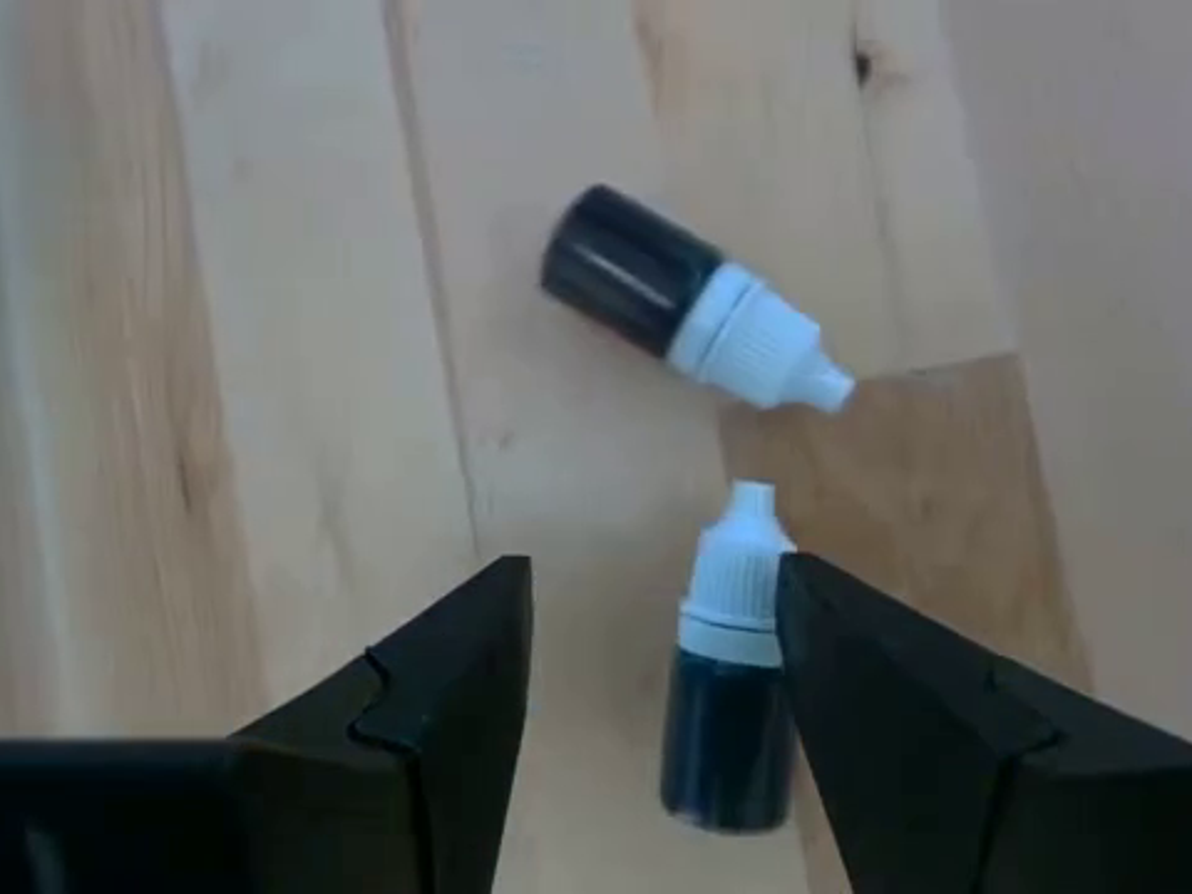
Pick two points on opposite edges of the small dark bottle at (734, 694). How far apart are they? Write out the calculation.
Real size ≈ 4.8 cm
Endpoints: (722, 829), (753, 483)
Size in the image = √((753 − 722)² + (829 − 483)²) = 347 px
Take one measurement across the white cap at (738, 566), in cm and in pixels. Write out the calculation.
Real size ≈ 2.5 cm
Endpoints: (726, 658), (749, 484)
Size in the image = √((749 − 726)² + (658 − 484)²) = 176 px
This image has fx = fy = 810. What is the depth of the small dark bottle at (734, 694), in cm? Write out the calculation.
Distance from the camera = focal length × real size ÷ size in the image = 810 × 4.8 ÷ 347 = 11.2 cm
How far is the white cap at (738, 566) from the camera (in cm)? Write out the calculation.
Distance from the camera = focal length × real size ÷ size in the image = 810 × 2.5 ÷ 176 = 11.5 cm
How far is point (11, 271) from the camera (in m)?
0.159
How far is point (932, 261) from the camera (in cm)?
12.4
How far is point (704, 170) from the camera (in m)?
0.132
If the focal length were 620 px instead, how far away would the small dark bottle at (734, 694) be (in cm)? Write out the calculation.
Distance from the camera = focal length × real size ÷ size in the image = 620 × 4.8 ÷ 347 = 8.6 cm
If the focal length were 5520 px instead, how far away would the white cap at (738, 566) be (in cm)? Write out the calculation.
Distance from the camera = focal length × real size ÷ size in the image = 5520 × 2.5 ÷ 176 = 78.4 cm
